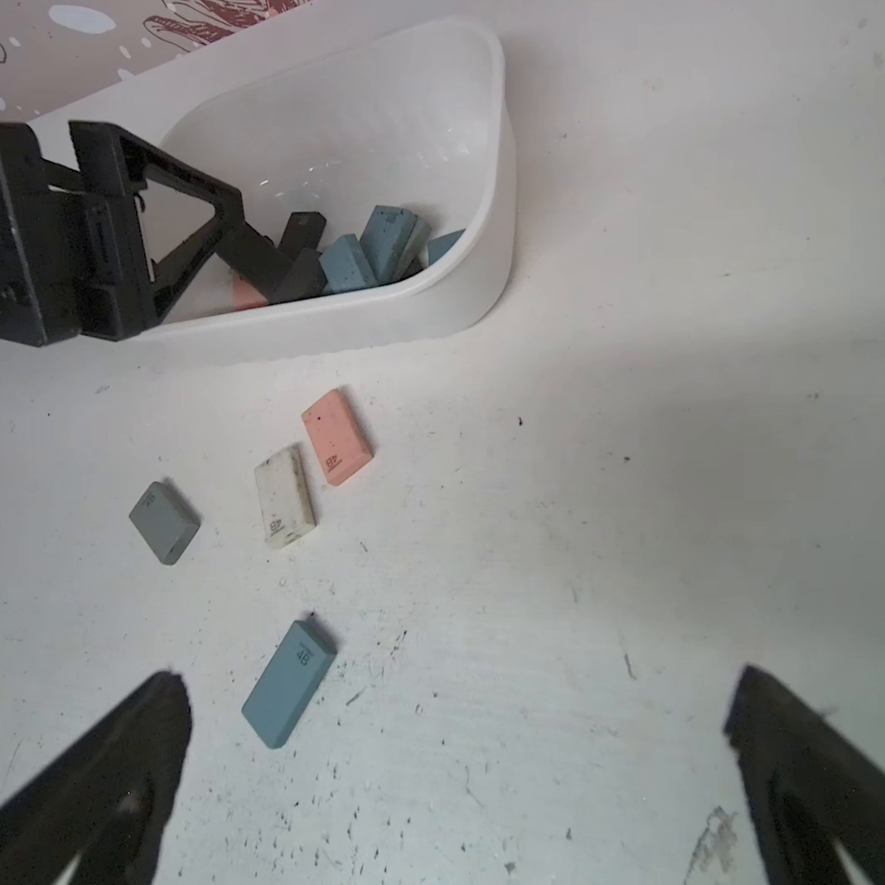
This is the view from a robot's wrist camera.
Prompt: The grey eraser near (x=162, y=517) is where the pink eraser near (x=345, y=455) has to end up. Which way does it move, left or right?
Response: left

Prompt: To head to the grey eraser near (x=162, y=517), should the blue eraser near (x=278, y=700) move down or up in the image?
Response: up

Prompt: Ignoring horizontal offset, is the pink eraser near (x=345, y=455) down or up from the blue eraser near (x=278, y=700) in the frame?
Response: up

